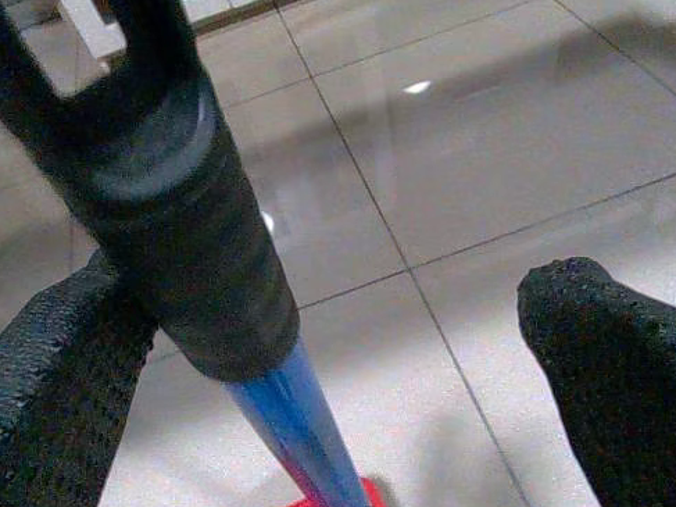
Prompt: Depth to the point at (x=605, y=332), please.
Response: ~3 in

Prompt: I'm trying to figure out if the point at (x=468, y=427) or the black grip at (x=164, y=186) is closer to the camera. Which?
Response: the black grip at (x=164, y=186)

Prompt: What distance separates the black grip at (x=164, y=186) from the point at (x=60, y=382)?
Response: ~1 in

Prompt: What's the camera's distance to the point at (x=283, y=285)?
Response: ~3 in

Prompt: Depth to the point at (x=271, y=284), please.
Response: ~3 in

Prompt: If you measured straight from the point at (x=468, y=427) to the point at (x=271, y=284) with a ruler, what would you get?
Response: ~26 in

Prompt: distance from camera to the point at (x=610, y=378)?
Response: ~3 in

